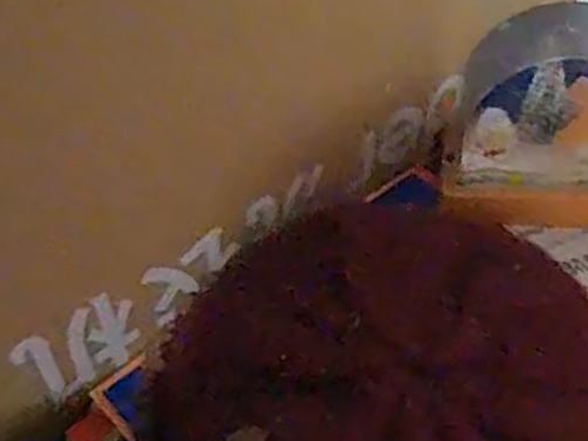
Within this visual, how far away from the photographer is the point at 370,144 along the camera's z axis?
0.50 m

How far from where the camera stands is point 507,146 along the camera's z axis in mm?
489

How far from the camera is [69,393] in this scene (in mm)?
443

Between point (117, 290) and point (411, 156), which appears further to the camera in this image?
point (411, 156)

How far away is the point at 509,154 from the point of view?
0.49 metres

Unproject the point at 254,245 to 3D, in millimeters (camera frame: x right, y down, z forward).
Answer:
(-22, 14, 467)

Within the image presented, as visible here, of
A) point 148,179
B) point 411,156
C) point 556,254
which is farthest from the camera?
point 411,156

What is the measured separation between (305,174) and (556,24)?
179 mm

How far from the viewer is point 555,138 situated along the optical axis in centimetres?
48.4

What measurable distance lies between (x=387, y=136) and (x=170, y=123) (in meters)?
0.16

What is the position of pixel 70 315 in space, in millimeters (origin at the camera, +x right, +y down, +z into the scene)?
(-109, 46, 418)

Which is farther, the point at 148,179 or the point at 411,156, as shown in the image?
the point at 411,156

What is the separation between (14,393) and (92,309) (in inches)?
2.03

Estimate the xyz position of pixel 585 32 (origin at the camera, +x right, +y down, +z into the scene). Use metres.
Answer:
(0.178, -0.115, 0.462)

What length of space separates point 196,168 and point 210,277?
0.07 metres

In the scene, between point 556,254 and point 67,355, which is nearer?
point 67,355

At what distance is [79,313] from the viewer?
1.383 ft

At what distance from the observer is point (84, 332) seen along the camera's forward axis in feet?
1.41

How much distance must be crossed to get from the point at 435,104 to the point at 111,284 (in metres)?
0.24

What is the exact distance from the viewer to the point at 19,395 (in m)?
0.42

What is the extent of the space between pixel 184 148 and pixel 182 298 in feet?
0.29

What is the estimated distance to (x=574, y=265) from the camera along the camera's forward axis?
18.17 inches

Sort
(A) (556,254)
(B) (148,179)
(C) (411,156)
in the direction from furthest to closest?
1. (C) (411,156)
2. (A) (556,254)
3. (B) (148,179)
